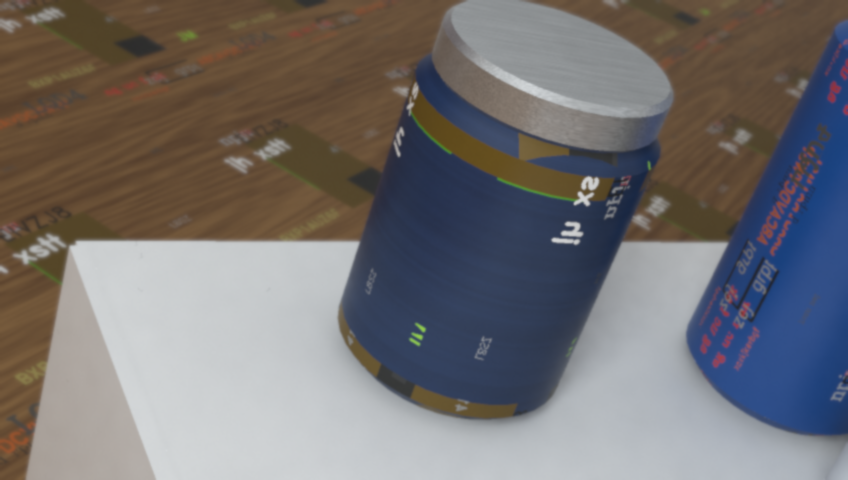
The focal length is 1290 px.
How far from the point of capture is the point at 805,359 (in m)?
0.445

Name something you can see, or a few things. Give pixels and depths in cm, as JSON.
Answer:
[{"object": "jar", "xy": [501, 207], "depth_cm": 36.9}]

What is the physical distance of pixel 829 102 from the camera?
1.382 ft

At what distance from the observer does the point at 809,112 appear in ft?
1.414

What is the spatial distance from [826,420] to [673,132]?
1.066 meters

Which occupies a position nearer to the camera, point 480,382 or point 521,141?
point 521,141

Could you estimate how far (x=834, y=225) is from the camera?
0.424 m

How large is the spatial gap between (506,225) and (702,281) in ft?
0.645

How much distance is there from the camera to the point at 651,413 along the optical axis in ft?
1.478

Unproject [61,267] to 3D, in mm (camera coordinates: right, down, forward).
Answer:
(-262, 20, 936)

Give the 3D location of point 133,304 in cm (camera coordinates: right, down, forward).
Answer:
(-9.3, 2.1, 41.5)

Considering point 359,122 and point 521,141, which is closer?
point 521,141

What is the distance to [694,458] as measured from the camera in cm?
43.6

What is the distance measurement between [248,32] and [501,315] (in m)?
1.041

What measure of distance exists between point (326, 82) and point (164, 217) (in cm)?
35.0

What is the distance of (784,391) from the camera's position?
0.452 m

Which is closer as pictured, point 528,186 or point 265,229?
point 528,186

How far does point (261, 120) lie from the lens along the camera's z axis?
47.96 inches
